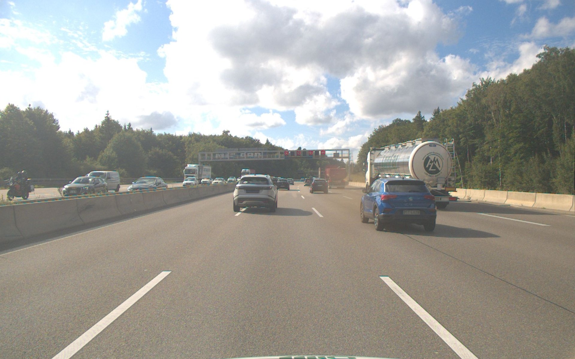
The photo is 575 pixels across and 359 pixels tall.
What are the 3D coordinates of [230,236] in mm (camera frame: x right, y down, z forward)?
(-1614, 1494, 12614)

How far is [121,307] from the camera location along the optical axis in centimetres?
563

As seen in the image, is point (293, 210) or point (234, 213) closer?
point (234, 213)

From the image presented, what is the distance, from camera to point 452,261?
9.07 metres

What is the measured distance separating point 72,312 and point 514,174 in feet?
212

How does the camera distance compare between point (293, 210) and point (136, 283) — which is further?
point (293, 210)

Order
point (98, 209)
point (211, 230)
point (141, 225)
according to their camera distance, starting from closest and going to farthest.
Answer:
point (211, 230), point (141, 225), point (98, 209)

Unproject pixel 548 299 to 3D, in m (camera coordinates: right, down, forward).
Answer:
(3.30, 1.51, 6.23)

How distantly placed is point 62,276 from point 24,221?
5.36m

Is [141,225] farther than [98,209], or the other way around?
[98,209]

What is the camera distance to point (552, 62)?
56.6m

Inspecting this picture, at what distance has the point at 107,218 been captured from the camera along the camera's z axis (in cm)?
1689

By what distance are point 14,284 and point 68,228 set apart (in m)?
7.44

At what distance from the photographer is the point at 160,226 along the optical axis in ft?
48.5

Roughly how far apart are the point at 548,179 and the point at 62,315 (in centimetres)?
6394

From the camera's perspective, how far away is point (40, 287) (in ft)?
21.8

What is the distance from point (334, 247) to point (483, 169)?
7202cm

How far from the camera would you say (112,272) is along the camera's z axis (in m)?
7.79

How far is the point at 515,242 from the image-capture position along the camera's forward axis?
11.8 metres

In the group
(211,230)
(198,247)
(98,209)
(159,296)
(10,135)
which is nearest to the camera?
(159,296)

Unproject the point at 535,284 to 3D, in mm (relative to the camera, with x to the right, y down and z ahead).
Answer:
(3565, 1515, 7087)

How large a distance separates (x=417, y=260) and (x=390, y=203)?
13.2ft

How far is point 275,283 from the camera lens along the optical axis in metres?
7.10
